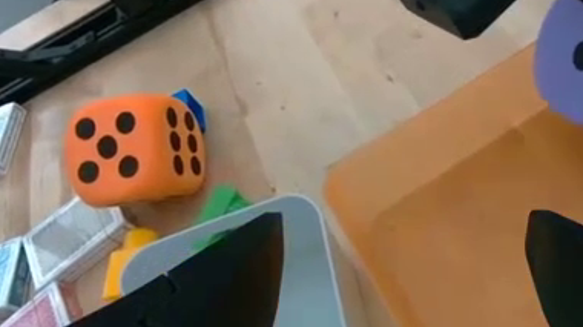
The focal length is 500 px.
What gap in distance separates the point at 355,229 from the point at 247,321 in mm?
274

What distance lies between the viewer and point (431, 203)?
13.74 inches

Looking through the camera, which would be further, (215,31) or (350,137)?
(215,31)

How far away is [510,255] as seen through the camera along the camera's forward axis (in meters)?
0.306

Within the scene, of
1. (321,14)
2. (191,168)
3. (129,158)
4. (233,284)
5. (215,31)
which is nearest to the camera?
(233,284)

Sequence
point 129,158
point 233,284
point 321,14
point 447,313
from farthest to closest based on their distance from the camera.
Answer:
1. point 321,14
2. point 129,158
3. point 447,313
4. point 233,284

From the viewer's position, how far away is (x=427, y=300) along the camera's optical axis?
316mm

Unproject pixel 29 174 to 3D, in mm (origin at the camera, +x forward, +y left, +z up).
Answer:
(560, 273, -11)

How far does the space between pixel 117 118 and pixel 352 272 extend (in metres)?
0.207

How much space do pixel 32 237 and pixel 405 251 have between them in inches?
13.33

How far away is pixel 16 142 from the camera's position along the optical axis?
60.0 cm

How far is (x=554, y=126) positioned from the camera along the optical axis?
1.104 ft

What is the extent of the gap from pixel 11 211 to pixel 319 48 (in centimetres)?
35.2

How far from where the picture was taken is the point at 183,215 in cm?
44.1

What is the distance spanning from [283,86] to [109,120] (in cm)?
15.8

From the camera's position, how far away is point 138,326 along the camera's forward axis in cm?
6.2

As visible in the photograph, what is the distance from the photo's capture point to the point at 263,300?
3.59 inches

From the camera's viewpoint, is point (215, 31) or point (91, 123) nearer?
point (91, 123)

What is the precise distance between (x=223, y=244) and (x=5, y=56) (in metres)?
0.613

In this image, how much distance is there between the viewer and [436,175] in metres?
0.358

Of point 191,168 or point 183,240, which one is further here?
point 191,168

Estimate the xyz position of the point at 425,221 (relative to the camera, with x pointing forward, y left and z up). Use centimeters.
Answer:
(34.4, -9.5, -4.1)

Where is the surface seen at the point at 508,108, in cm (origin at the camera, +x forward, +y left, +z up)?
(34.0, -15.7, 4.0)
